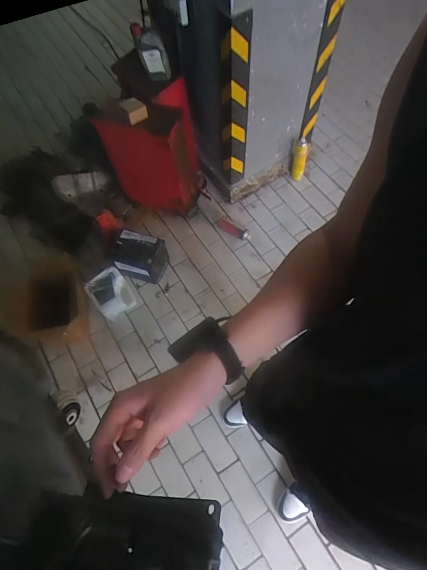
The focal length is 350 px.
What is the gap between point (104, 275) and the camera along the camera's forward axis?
1.69 meters

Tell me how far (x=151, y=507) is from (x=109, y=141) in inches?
57.63

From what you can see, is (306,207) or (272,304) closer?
(272,304)

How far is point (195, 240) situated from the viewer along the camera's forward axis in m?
1.88

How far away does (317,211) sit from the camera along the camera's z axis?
194.5 centimetres

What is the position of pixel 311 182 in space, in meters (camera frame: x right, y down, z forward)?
(0.579, -0.608, 2.072)

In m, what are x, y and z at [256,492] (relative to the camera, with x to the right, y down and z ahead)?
(0.168, 0.798, 1.353)

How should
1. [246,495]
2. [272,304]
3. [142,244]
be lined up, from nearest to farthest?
[272,304]
[246,495]
[142,244]

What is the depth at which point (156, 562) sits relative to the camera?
0.38 meters

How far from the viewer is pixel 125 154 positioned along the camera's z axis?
1571mm

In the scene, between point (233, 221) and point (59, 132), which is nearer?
point (233, 221)

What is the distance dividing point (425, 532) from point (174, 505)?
0.28 meters

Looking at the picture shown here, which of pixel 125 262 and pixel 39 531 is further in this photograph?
pixel 125 262

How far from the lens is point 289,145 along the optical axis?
1.89m

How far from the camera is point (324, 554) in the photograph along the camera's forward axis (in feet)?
4.12

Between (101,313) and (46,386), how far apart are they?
100.1cm

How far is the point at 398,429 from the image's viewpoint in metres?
0.30

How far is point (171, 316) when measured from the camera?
1.68 meters

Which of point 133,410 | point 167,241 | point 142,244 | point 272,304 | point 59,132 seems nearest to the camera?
point 133,410

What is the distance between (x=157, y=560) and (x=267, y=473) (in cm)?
111.5

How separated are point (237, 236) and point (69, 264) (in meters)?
0.88

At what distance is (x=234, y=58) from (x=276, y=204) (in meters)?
0.84

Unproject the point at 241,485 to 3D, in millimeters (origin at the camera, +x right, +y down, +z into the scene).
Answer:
(109, 776, 1357)
